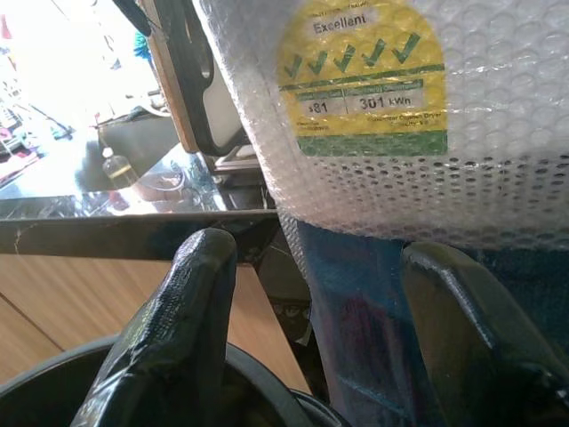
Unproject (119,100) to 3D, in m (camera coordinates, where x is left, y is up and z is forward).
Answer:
(0.464, 0.317, 0.997)

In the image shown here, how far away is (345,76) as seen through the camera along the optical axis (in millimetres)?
170

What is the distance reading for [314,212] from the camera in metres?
0.251

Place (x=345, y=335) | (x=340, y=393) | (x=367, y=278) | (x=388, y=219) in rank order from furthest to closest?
1. (x=340, y=393)
2. (x=345, y=335)
3. (x=367, y=278)
4. (x=388, y=219)

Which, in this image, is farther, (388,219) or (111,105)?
(111,105)

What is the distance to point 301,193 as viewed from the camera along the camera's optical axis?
244 millimetres

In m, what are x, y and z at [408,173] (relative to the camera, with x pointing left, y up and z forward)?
(-0.065, 0.022, 0.194)

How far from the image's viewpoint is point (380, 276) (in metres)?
0.269

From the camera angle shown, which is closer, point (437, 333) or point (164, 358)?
point (164, 358)

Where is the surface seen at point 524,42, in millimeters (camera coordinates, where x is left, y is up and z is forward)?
(-89, 64, 134)

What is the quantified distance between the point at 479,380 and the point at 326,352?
36.6cm

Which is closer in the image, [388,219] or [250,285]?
[388,219]

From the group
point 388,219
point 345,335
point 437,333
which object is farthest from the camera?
point 345,335

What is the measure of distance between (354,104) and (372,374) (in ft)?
0.901

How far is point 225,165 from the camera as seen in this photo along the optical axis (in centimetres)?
52.0

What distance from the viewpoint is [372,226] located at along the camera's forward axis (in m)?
0.234

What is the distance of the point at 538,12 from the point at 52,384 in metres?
0.322

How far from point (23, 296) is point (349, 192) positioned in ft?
3.204

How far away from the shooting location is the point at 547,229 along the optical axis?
0.188m

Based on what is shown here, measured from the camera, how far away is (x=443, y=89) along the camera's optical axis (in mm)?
156

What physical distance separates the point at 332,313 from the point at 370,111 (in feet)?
0.716

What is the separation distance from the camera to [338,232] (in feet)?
0.841

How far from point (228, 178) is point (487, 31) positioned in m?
0.424
